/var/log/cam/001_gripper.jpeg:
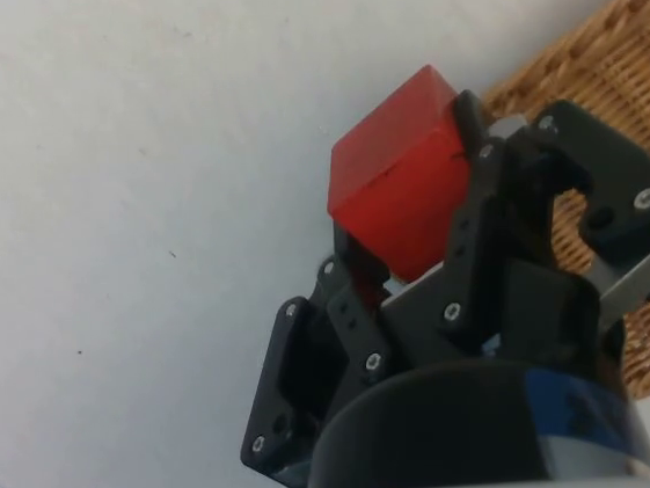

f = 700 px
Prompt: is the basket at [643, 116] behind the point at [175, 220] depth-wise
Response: no

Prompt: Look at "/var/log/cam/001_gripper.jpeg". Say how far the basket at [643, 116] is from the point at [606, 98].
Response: 20 mm or so.

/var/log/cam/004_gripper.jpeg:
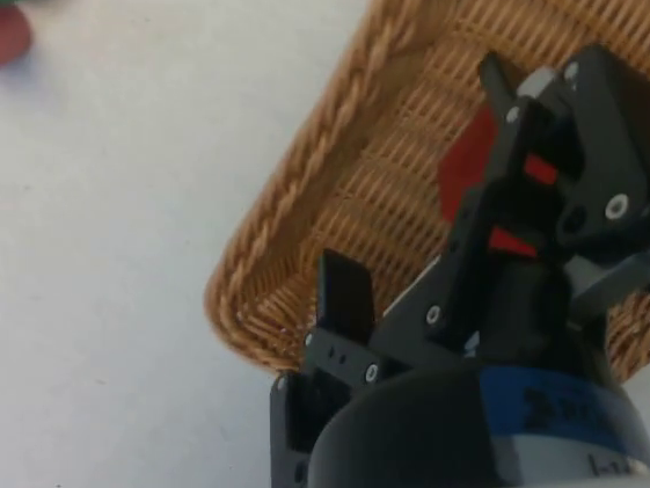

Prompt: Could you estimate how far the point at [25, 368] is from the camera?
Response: Depth: 445 mm.

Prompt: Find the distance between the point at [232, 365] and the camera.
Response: The camera is 431 mm from the point at [232, 365].

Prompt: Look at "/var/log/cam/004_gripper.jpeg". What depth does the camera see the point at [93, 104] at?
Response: Somewhere near 348 mm.

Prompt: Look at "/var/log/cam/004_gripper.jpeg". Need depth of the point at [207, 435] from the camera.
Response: Somewhere near 465 mm.

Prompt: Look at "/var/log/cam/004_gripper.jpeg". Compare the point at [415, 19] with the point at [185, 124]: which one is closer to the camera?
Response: It looks like the point at [415, 19] is nearer.

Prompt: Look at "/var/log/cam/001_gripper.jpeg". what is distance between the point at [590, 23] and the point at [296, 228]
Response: Best guess: 198 mm.

